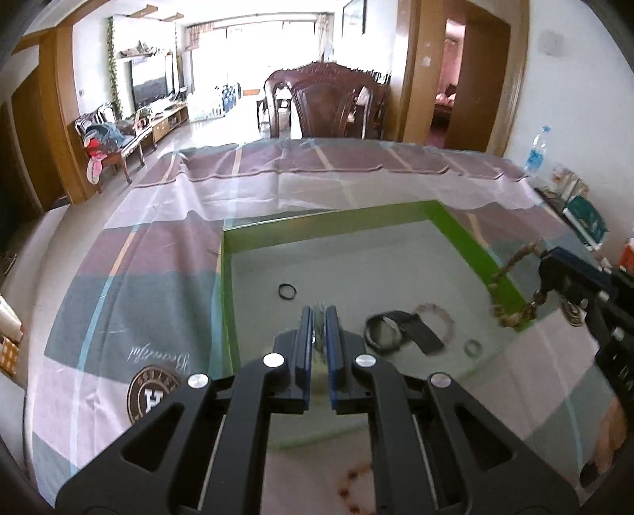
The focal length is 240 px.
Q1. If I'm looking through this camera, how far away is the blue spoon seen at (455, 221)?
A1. blue spoon not visible

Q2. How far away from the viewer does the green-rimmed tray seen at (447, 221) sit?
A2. 28.6 cm

